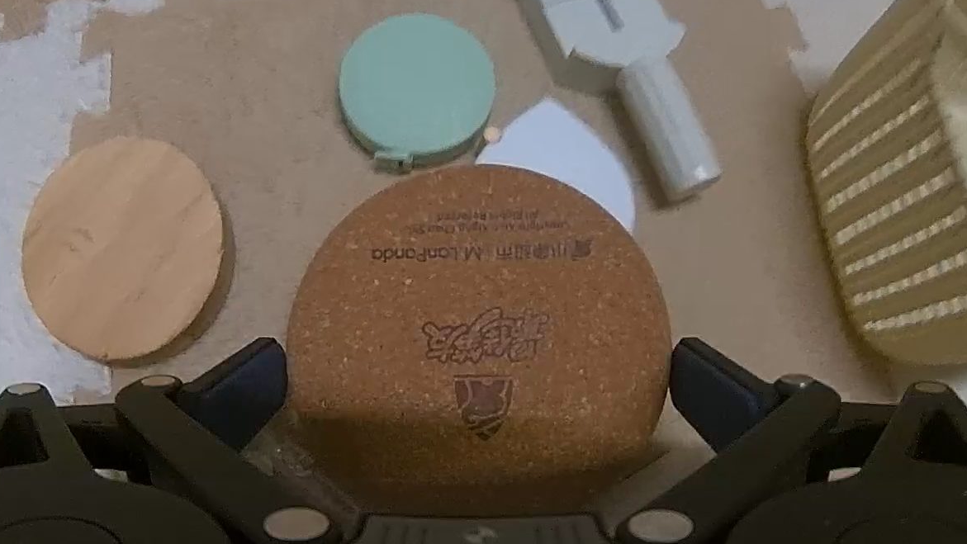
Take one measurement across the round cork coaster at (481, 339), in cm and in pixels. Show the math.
Actual size ≈ 9.0 cm
Edge pixels: (287, 340), (670, 340)
Size in the image = 670 - 287 = 383 px
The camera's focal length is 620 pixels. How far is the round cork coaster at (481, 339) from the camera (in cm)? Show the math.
Depth = focal length * actual size / size in the image = 620 * 9.0 / 383 = 14.6 cm
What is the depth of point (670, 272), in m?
0.198
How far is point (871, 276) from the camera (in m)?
0.180
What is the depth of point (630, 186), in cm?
18.8
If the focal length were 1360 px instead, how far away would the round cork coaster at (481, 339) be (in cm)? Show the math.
Depth = focal length * actual size / size in the image = 1360 * 9.0 / 383 = 32.0 cm
